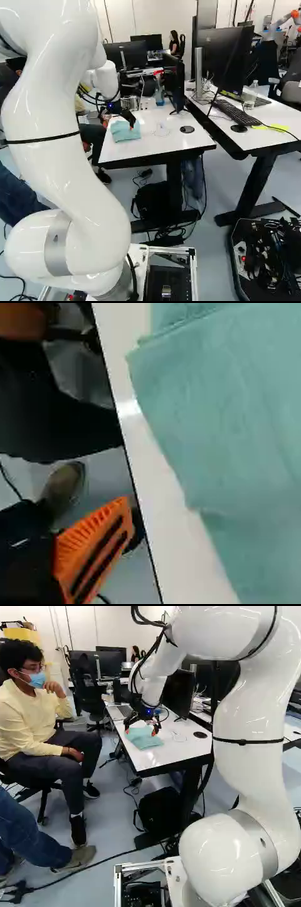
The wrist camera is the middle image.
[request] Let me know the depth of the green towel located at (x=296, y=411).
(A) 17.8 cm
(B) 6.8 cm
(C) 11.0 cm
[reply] (A) 17.8 cm
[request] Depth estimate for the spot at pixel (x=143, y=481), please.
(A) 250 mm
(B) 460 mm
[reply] (A) 250 mm
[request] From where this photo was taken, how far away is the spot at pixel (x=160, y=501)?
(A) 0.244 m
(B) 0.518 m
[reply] (A) 0.244 m
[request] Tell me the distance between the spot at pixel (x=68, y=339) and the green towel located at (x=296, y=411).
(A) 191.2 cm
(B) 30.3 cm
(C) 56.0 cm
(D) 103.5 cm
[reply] (D) 103.5 cm
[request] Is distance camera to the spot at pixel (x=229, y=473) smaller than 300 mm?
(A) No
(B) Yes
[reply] (B) Yes
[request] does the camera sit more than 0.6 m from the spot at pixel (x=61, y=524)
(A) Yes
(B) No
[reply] (A) Yes
